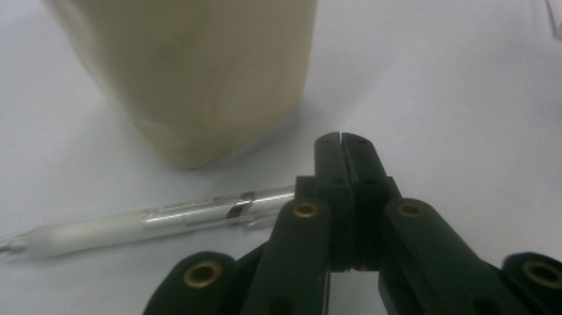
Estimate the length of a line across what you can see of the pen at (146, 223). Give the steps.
True size ~ 1.1 cm
Edges: (145, 211), (149, 238)
Size in the image = sqrt((149 - 145)**2 + (238 - 211)**2) = 27 px
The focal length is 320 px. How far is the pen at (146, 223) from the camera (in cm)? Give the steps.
Distance from the camera = focal length * true size / size in the image = 320 * 1.1 / 27 = 13.0 cm
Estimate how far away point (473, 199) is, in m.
0.152
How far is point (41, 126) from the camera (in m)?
0.146
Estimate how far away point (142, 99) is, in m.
0.098
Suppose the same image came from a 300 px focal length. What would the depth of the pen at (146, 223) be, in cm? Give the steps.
Distance from the camera = focal length * true size / size in the image = 300 * 1.1 / 27 = 12.2 cm
